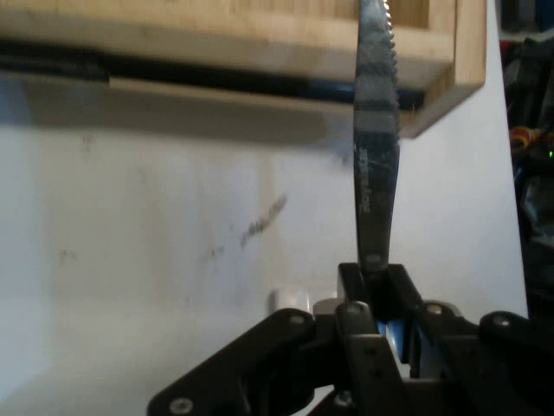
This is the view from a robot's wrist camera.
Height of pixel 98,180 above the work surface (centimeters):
0.0
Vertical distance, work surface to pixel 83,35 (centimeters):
8.7
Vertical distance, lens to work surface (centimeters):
35.0
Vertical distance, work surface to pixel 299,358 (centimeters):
21.6
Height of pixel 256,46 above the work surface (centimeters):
9.8
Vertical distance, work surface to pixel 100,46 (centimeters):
7.7
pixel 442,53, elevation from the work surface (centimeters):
10.5
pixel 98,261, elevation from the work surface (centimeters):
0.0
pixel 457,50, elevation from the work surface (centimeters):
10.5
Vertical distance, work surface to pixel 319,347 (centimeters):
21.4
